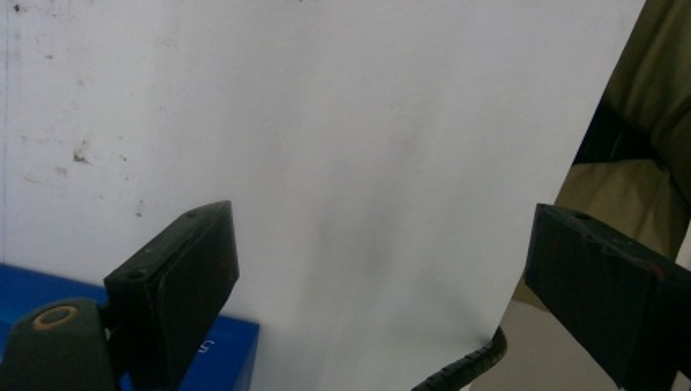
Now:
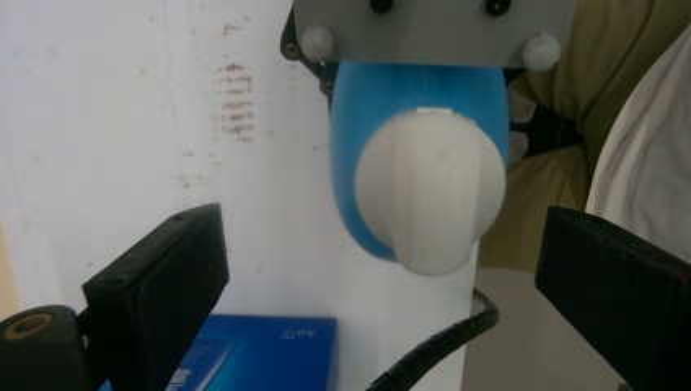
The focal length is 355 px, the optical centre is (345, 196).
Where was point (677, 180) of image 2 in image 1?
out of view
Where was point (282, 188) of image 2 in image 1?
[211, 65]
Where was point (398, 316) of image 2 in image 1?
[362, 347]
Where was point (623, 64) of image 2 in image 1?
out of view
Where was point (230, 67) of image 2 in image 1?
out of view
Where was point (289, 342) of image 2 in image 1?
hidden
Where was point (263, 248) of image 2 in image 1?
[151, 174]
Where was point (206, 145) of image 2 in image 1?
out of view
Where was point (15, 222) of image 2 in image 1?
out of view
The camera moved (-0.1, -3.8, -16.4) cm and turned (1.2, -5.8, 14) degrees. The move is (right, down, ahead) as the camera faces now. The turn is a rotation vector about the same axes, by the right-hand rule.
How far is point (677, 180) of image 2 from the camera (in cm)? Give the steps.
In image 1: out of view, so can't triangulate
Depth by eye ≈ 34.1 cm
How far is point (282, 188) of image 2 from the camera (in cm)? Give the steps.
In image 1: (211, 65)
Lens distortion: small
Without the rotation = (211, 65) rotated by (-1.2, 5.8, -14) degrees = (226, 108)
Parallax in y = 108 - 188 = -80 px
Pixels from centre = 108 - 196 = -88 px
Depth = (focal length · move down - pixels from centre · move ahead) / parallax = (355 · (-3.8) - (-88) · (-16.4)) / (-80) = (-1349 - 1443.2) / (-80) = -2792.2 / (-80) = 34.9 cm
